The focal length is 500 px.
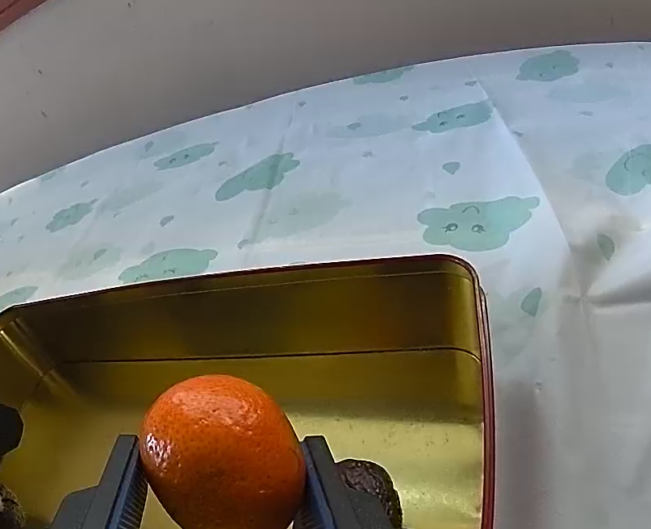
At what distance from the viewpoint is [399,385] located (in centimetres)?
18.6

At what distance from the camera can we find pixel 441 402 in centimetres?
17.5

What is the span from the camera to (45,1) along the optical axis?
53.5cm

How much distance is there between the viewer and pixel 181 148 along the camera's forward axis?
0.464 metres

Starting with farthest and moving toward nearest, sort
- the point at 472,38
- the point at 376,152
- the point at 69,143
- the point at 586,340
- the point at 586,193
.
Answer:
the point at 69,143, the point at 472,38, the point at 376,152, the point at 586,193, the point at 586,340

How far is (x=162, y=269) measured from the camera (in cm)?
30.1

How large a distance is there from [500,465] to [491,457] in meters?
0.049

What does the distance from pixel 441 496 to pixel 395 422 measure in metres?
0.035

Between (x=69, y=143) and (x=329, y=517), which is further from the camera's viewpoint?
(x=69, y=143)

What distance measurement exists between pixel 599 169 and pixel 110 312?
0.278 metres

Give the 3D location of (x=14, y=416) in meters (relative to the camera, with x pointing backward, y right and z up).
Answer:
(-0.148, -0.112, -0.054)

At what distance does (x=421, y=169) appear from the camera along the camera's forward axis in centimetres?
30.8

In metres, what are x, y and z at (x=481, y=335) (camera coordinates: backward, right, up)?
(-0.133, 0.044, -0.018)

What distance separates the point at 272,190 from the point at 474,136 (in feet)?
0.475

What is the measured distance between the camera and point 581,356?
16.7cm

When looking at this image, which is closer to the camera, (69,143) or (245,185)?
(245,185)

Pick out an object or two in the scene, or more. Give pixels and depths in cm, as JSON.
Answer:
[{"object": "bright orange tangerine", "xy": [223, 460], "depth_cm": 9.1}]

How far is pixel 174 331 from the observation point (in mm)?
214
